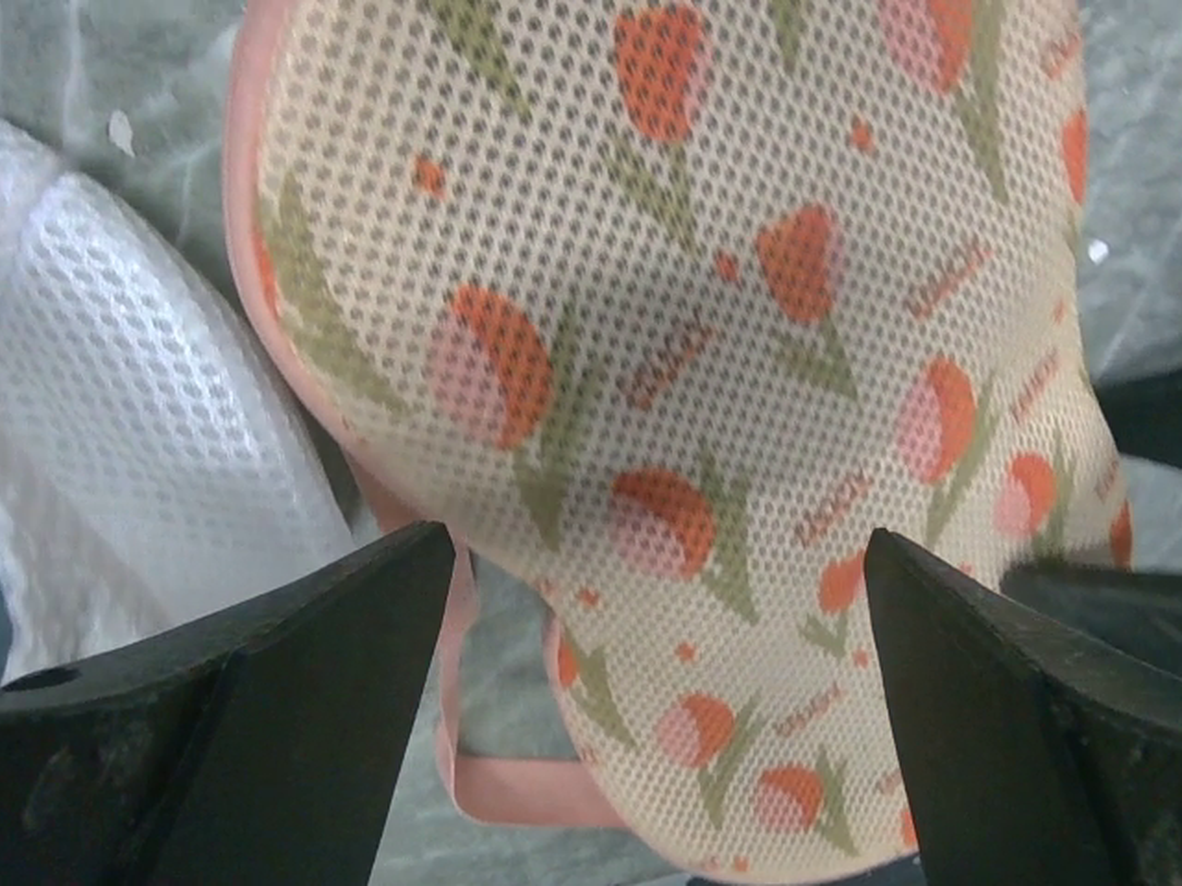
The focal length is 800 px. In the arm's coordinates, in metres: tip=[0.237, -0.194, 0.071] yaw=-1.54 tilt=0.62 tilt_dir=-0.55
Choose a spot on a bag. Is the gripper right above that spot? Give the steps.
Bag: at (654, 240)
Where the gripper would land: (631, 507)
Error right in the picture: about 0.006 m
Error up in the picture: about 0.052 m
Picture right, in the arm's axes = (cos(yaw), sin(yaw)) = (cos(-1.54), sin(-1.54)) = (0.031, -1.000)
Picture up, in the arm's axes = (-sin(yaw), cos(yaw)) = (1.000, 0.031)
Move = error right * picture right + error up * picture up = 0.006 * (0.031, -1.000) + 0.052 * (1.000, 0.031) = (0.052, -0.004) m
Goal = tip + move = (0.237, -0.194) + (0.052, -0.004) = (0.289, -0.198) m
Distance to move = sqrt(0.052^2 + (-0.004)^2) = 0.052 m
Lined up (within 0.02 m)? 0.052 >= 0.02, so no
